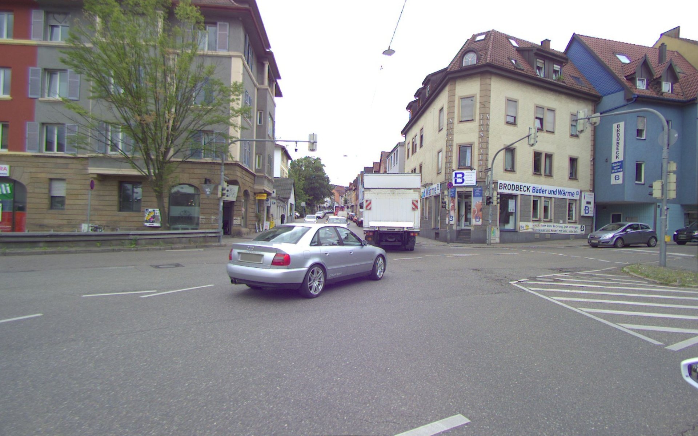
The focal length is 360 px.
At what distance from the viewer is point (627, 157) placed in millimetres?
26978

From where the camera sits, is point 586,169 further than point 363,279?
Yes

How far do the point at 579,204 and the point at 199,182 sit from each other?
28129 mm

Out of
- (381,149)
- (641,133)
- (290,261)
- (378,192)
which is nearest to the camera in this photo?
(290,261)

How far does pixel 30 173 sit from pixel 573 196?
123 feet

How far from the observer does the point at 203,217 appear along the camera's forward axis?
22413mm

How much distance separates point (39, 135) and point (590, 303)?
28.9 metres

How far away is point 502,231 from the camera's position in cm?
2491

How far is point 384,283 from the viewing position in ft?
26.3

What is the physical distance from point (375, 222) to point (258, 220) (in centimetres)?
1705

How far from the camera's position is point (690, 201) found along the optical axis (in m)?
28.0

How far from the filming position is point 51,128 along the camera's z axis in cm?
2245

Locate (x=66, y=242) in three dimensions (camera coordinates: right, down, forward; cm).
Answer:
(-1059, 80, 1328)

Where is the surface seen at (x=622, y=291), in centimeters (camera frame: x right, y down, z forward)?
(585, 147, 772)

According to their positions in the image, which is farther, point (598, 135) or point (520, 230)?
point (598, 135)

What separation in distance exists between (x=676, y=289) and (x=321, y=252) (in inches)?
318

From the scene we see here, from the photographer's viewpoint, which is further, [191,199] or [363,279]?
[191,199]

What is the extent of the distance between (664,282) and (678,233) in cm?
1826

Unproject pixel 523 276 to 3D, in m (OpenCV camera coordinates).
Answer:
(4.62, 1.43, 9.61)

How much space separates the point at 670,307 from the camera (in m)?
6.41

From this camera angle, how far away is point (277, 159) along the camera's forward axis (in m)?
60.0

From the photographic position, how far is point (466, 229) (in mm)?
25656

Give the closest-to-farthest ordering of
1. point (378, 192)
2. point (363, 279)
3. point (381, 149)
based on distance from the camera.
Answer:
point (363, 279)
point (378, 192)
point (381, 149)
